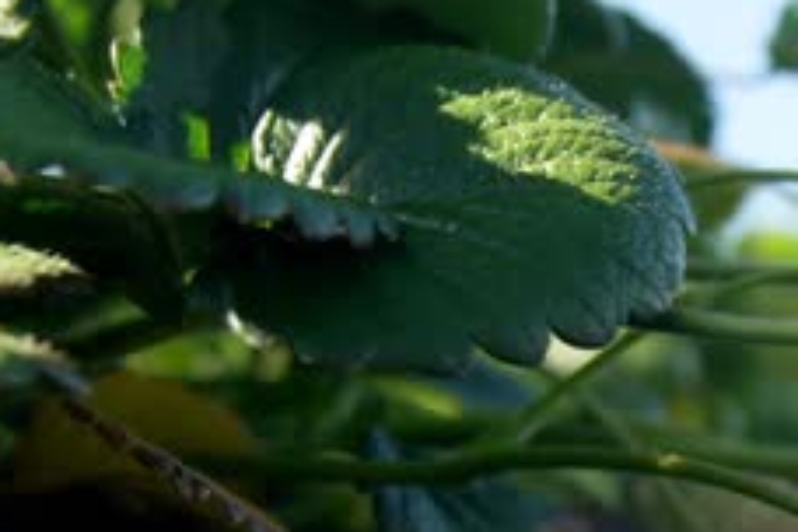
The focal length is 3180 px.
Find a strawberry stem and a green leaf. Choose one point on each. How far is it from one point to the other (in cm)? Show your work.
Strawberry stem: at (540, 456), depth ≈ 33.3 cm
Green leaf: at (463, 215), depth ≈ 30.5 cm
Gap in the image plane ≈ 2.4 cm
Depth gap = 33.3 - 30.5 = 2.8 cm
Straight-line distance = √(gap in the image plane² + depth gap²) = √(2.4² + 2.8²) = 3.7 cm
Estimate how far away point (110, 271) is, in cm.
30.7
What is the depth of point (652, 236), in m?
0.304
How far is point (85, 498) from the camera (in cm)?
31.6
